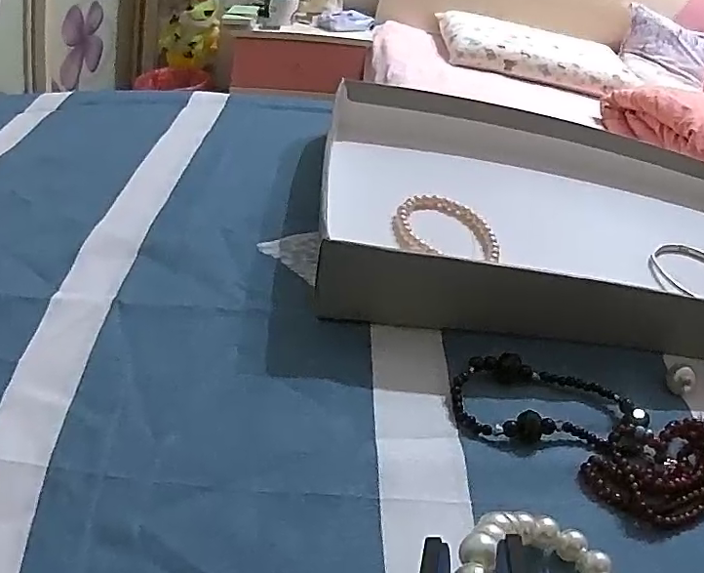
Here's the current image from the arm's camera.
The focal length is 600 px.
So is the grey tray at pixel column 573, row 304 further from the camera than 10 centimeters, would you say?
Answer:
Yes.
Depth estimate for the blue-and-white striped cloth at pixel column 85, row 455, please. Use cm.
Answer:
About 16 centimeters from the camera.
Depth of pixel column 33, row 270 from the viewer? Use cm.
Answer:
The camera is 24 centimeters from pixel column 33, row 270.
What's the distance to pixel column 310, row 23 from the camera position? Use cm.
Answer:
Approximately 189 centimeters.
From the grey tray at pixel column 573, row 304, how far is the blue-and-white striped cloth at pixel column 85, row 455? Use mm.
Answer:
It's about 181 millimeters.
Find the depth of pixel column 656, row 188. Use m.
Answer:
Depth: 0.39 meters.
